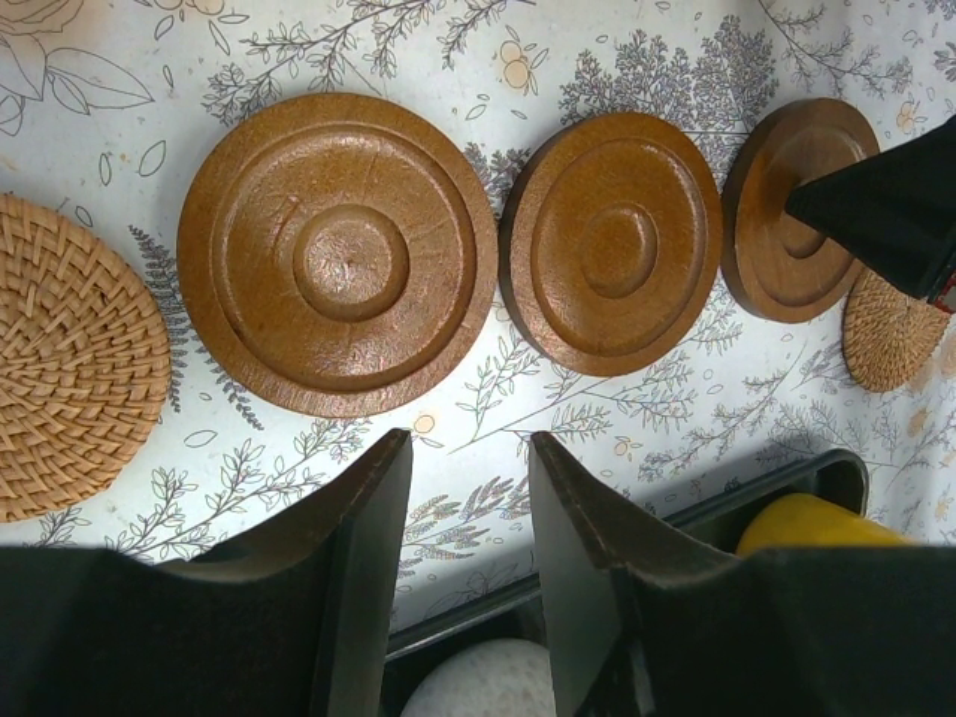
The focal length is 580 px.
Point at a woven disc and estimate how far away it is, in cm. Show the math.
Location: (84, 344)
Opposite edges: (85, 230), (85, 498)
Size in pixels = 498 - 230 = 268 px
Real size ≈ 8.5 cm
Distance = focal length * real size / size in pixels = 580 * 8.5 / 268 = 18.4 cm
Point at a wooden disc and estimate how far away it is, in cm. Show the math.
Location: (339, 253)
Opposite edges: (336, 94), (336, 416)
Size in pixels = 416 - 94 = 322 px
Real size ≈ 10.6 cm
Distance = focal length * real size / size in pixels = 580 * 10.6 / 322 = 19.1 cm
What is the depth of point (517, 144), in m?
0.223
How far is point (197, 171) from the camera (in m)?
0.173
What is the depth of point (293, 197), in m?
0.186
